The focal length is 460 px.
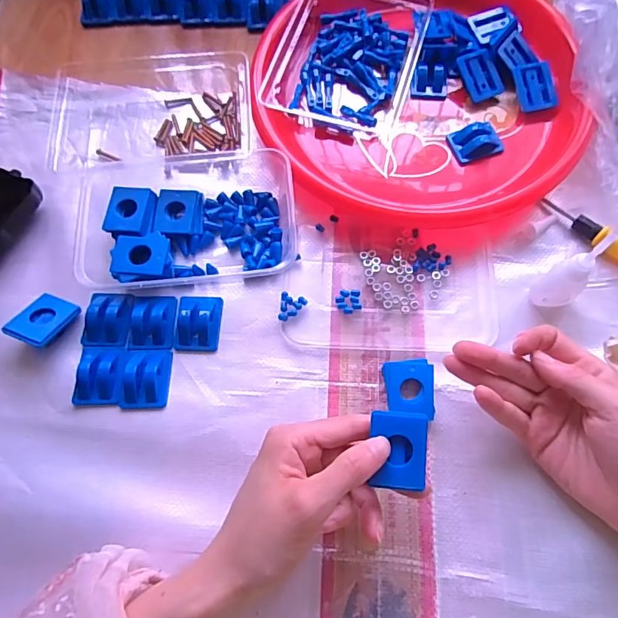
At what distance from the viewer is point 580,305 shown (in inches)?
13.93

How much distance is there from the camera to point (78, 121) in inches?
17.91

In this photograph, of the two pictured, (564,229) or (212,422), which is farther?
(564,229)

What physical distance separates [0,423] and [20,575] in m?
0.105

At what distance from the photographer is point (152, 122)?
0.455m

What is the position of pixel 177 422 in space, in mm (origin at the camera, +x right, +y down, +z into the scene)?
(-94, 83, 345)

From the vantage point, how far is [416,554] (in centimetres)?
30.1

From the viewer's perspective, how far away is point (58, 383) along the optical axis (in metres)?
0.363

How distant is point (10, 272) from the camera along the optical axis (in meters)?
0.402

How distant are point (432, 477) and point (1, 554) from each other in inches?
11.50

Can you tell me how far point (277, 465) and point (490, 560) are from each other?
0.161 metres

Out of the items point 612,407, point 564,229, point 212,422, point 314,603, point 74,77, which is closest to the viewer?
point 612,407

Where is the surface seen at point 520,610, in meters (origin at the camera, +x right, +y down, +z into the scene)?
(0.136, 0.192, 0.284)

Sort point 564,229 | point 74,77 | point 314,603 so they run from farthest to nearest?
point 74,77
point 564,229
point 314,603

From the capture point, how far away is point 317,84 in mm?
442

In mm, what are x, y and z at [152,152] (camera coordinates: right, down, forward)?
(-143, -144, 440)

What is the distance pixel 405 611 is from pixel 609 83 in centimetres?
41.7

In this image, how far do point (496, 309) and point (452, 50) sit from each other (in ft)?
0.862

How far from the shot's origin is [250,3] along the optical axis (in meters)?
0.485

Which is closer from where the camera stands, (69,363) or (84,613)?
(84,613)

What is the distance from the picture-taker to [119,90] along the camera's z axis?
0.470 metres

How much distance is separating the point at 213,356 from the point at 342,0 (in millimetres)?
370

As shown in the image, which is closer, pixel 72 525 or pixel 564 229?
pixel 72 525
